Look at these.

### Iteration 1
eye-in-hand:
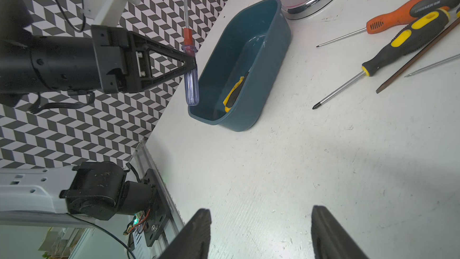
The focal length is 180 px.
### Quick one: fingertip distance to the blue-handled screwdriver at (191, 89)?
Distance from the claw tips to the blue-handled screwdriver at (191, 89) is estimated at 20.8 cm.

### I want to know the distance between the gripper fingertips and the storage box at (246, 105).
The storage box at (246, 105) is located 18.1 cm from the end effector's fingertips.


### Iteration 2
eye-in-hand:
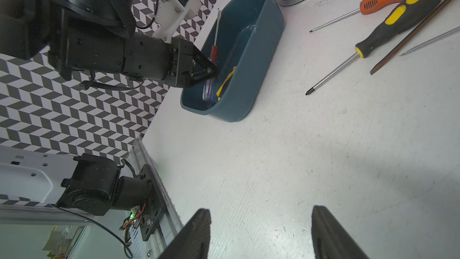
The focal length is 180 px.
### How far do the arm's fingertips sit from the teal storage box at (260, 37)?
The teal storage box at (260, 37) lies roughly 23.4 cm from the fingertips.

